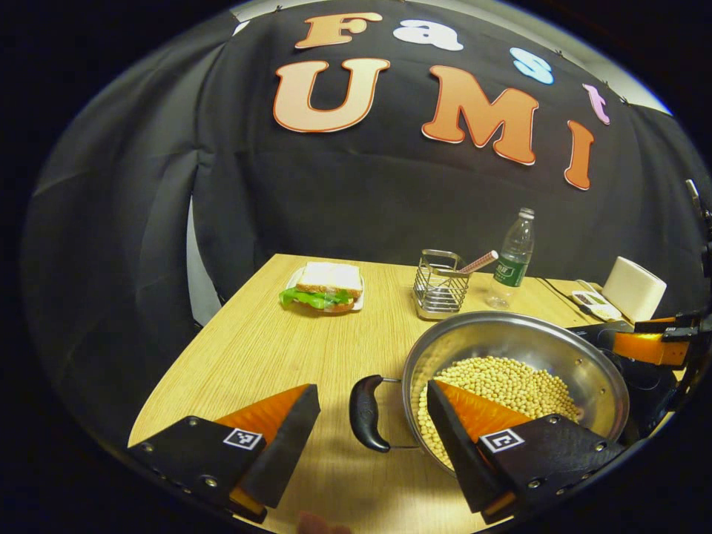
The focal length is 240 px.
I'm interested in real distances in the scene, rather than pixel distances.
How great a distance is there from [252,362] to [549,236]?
903 millimetres

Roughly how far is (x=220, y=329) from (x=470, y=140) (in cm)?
75.7

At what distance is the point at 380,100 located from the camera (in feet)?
1.59

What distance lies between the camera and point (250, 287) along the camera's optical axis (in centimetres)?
43.2

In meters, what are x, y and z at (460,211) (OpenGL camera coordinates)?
(0.300, 0.184, -0.624)

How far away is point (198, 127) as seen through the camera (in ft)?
1.58

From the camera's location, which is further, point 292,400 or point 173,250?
point 173,250

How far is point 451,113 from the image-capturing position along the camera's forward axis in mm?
481

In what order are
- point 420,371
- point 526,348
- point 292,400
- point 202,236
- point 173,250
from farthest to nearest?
point 202,236 > point 173,250 > point 526,348 > point 420,371 > point 292,400

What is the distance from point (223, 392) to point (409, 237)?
62.2 centimetres

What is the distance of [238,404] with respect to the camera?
19.3cm

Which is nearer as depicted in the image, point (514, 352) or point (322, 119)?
point (514, 352)

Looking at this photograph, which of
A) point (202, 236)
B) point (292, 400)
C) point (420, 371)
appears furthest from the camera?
point (202, 236)

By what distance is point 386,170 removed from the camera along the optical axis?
590 millimetres

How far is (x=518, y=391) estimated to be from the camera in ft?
0.65

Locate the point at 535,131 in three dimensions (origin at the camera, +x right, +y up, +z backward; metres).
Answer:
(0.536, 0.480, -0.449)

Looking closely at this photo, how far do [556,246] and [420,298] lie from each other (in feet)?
2.12

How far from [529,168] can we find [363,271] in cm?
61.9

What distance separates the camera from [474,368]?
25.2 cm

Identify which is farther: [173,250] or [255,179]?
[255,179]

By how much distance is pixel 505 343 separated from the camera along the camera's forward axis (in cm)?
26.6

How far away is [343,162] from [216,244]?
47.4 cm

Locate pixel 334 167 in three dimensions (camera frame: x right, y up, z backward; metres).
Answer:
(-0.063, 0.307, -0.596)
